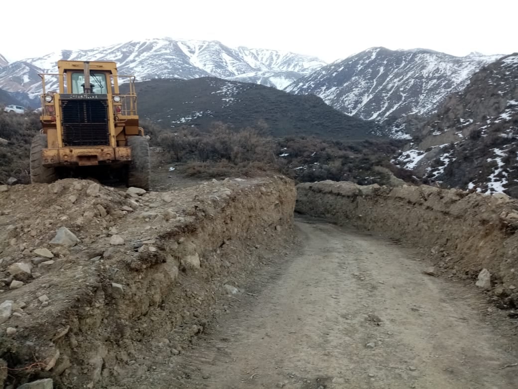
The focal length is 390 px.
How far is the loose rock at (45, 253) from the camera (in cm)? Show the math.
Endpoints: (33, 251), (54, 255)
Physical span: about 27.9 cm
Apparent span = sqrt((54 - 33)^2 + (255 - 251)^2) = 21 px
Depth = focal length * physical span / apparent span = 390 * 27.9 / 21 = 518.1 cm
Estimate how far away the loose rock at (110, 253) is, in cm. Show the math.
Endpoints: (103, 258), (116, 247)
Physical span: about 21.9 cm
Apparent span = sqrt((116 - 103)^2 + (258 - 247)^2) = 17 px
Depth = focal length * physical span / apparent span = 390 * 21.9 / 17 = 502.4 cm
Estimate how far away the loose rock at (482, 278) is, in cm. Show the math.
Endpoints: (484, 268), (484, 289)
Physical span: about 37.3 cm
Apparent span = 289 - 268 = 21 px
Depth = focal length * physical span / apparent span = 390 * 37.3 / 21 = 692.7 cm
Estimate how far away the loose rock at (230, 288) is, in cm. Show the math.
Endpoints: (223, 285), (237, 293)
Physical span: about 27.6 cm
Apparent span = sqrt((237 - 223)^2 + (293 - 285)^2) = 16 px
Depth = focal length * physical span / apparent span = 390 * 27.6 / 16 = 672.8 cm
